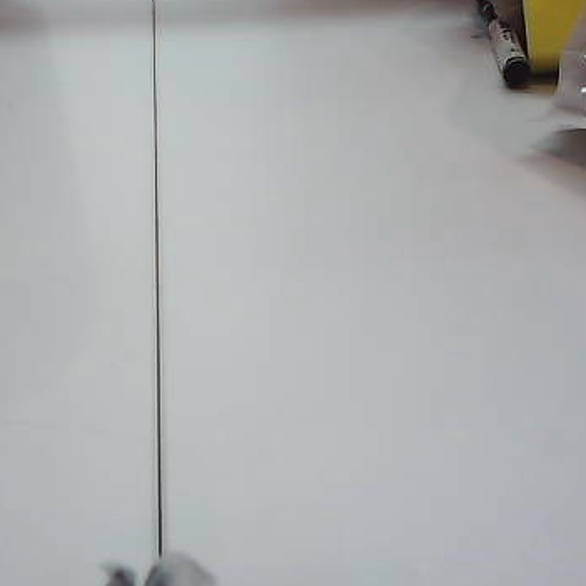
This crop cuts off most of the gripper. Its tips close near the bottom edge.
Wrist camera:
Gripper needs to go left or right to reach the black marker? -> right
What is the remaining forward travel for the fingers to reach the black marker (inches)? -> 16.1
